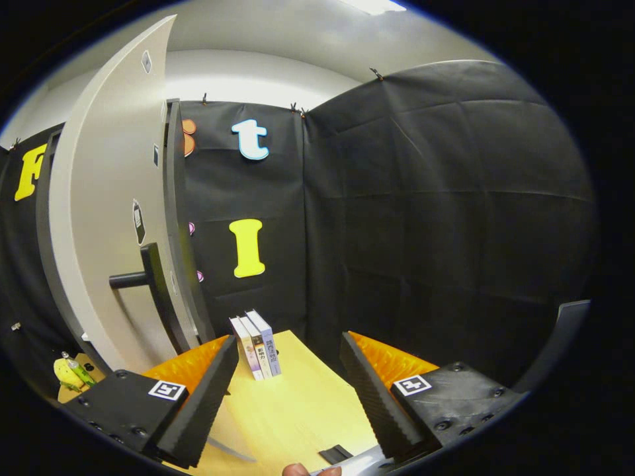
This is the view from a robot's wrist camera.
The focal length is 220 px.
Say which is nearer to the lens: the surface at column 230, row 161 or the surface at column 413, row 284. Looks like the surface at column 413, row 284.
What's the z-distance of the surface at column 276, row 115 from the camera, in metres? That's 0.988m.
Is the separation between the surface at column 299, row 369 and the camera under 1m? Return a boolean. True
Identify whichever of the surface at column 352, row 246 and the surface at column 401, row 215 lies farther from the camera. The surface at column 352, row 246 is further away.
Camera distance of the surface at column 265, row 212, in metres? It's 0.998m away.
